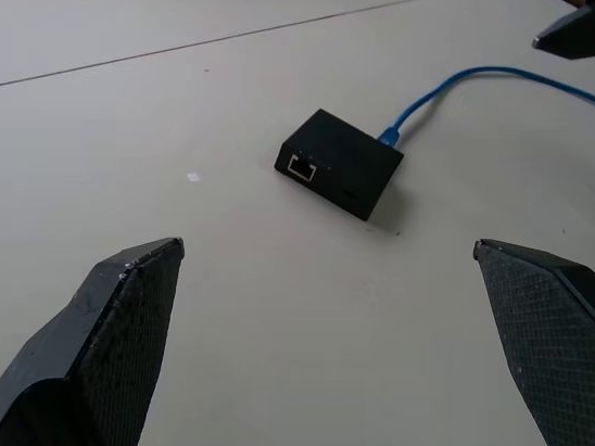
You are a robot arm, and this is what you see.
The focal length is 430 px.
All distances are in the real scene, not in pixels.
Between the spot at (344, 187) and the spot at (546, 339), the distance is 5.8 in.
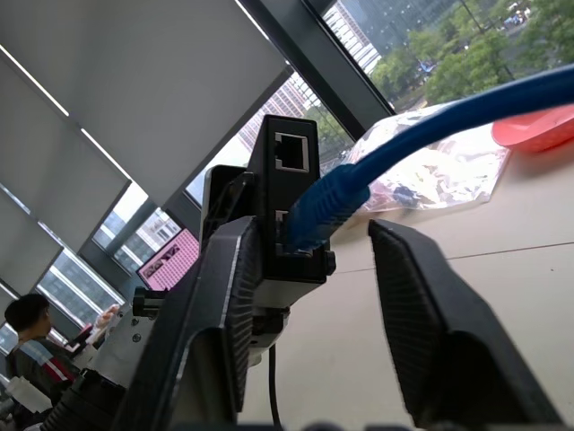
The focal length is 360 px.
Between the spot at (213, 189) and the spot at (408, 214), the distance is 16.2 in.
